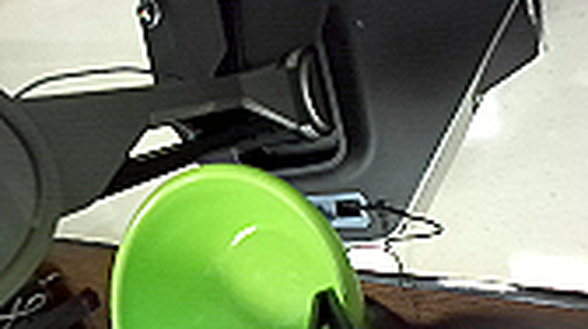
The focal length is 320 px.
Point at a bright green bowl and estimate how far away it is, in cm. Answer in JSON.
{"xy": [232, 253], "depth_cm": 19.0}
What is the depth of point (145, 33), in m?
0.67
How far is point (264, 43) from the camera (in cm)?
55.2
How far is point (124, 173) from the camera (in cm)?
25.2
